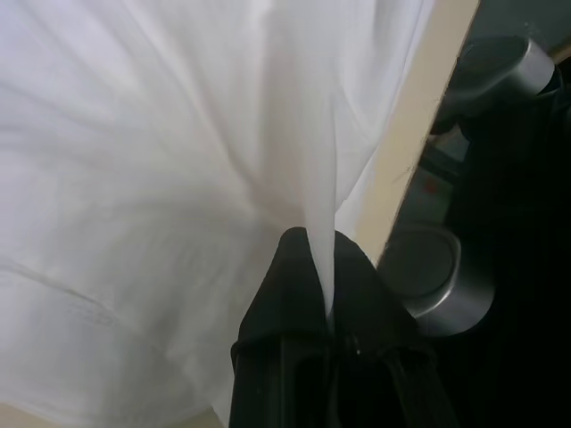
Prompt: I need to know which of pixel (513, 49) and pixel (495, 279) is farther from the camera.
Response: Pixel (513, 49).

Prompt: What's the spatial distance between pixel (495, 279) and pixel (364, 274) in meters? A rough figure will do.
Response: Around 0.25 metres.

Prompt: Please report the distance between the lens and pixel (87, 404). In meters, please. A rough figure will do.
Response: Around 0.11 metres.

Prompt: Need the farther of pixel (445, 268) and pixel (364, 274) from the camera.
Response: Pixel (445, 268).

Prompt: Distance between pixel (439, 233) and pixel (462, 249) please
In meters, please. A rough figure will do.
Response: Around 0.02 metres.

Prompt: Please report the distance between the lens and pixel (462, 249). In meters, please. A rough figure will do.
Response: Around 0.27 metres.

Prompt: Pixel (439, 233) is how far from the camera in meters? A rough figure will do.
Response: Around 0.28 metres.

